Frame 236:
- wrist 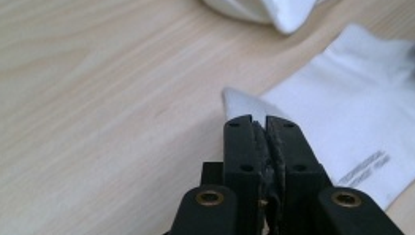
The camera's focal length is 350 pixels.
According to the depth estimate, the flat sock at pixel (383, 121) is 0.178 meters from the camera.
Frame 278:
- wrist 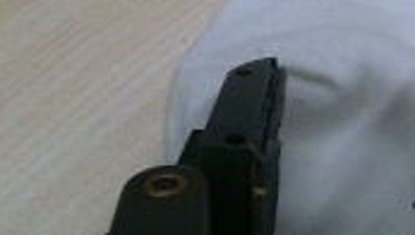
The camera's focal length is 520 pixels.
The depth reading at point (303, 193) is 0.104 meters.
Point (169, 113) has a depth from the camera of 0.120 meters.
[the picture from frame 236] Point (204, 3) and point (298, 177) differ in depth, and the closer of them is point (298, 177).
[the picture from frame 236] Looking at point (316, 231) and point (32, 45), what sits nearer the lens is point (316, 231).
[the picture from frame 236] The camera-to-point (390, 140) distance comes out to 0.172 meters.
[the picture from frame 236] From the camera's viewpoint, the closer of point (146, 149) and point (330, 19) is point (146, 149).
